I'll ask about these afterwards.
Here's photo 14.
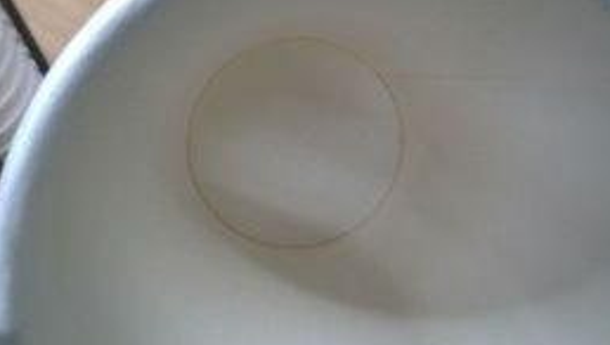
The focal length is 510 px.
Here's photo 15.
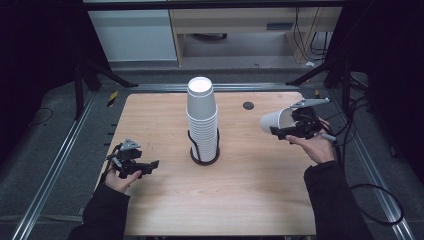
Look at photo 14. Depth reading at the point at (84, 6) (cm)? approximately 37.2 centimetres
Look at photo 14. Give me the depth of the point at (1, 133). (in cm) approximately 25.4 centimetres
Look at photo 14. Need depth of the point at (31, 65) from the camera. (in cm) approximately 27.1 centimetres
